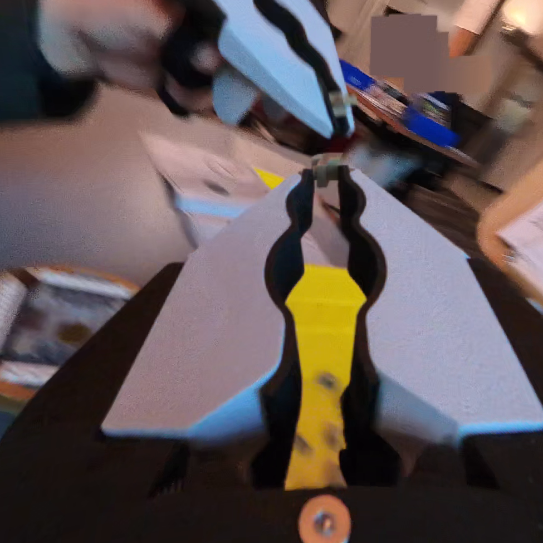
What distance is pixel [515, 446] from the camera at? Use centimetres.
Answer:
Roughly 6.1 cm from the viewpoint.
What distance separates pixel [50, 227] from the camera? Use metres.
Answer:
0.391 m, roughly.
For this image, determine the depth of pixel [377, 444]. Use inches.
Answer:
That's 12.9 in.
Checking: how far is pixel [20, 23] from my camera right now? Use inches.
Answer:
10.7 in or so.
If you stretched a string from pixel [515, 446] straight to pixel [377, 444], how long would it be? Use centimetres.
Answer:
The distance is about 28.7 cm.
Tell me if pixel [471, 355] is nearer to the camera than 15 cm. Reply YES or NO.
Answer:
YES
